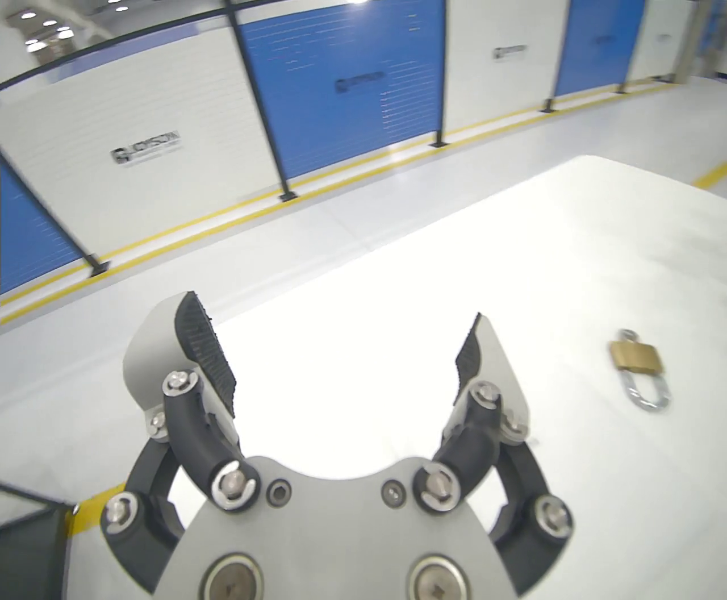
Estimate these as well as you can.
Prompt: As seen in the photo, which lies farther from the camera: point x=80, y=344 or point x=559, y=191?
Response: The more distant is point x=80, y=344.

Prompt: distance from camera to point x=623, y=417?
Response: Looks like 9.1 in.

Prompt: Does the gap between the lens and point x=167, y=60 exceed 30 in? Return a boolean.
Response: True

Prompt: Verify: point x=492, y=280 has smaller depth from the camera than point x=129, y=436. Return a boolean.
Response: True

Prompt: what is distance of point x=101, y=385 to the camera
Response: Close to 45.4 in.

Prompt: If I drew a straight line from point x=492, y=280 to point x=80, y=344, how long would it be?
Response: It's about 74.4 in.

